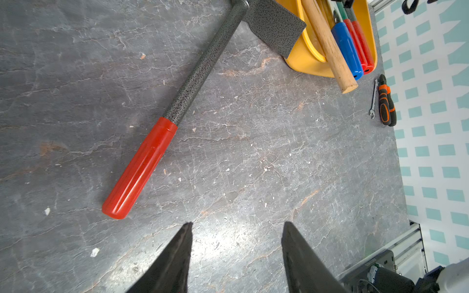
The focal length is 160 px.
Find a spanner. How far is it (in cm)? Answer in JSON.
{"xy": [373, 102], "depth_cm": 49.4}
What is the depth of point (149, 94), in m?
0.218
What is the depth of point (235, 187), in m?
0.257
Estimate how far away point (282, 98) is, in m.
0.327
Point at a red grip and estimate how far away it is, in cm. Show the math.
Pixel: (126, 191)
Edge pixels: (130, 162), (150, 175)
Size in pixels = √((150 − 130)² + (175 − 162)²) = 24 px
Actual size ≈ 2.5 cm
Distance = focal length × actual size ÷ size in pixels = 160 × 2.5 ÷ 24 = 16.7 cm
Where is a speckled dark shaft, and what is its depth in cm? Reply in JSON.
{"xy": [188, 92], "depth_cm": 21.4}
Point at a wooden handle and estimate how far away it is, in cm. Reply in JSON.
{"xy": [342, 74], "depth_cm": 25.9}
